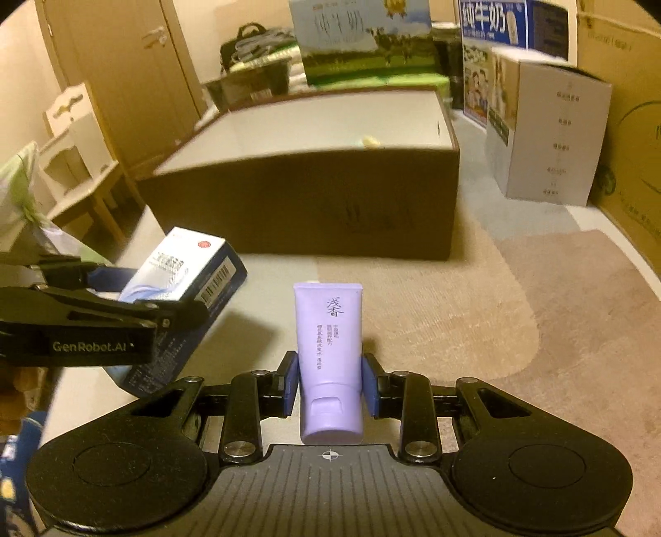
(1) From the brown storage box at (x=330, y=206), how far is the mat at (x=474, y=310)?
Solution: From the brown storage box at (x=330, y=206) to the mat at (x=474, y=310) it is 157 mm.
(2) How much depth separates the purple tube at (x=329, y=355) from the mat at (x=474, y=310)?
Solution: The depth of the mat at (x=474, y=310) minus the depth of the purple tube at (x=329, y=355) comes out to 113 mm.
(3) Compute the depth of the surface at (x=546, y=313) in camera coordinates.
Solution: The range from the camera to the surface at (x=546, y=313) is 225 mm.
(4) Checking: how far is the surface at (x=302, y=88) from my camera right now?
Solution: The surface at (x=302, y=88) sits 598 mm from the camera.
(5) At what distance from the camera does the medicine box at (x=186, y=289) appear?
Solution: From where the picture was taken, the medicine box at (x=186, y=289) is about 175 mm away.
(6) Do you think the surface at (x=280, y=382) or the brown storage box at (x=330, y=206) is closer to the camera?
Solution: Of the surface at (x=280, y=382) and the brown storage box at (x=330, y=206), the lower depth value goes to the surface at (x=280, y=382).
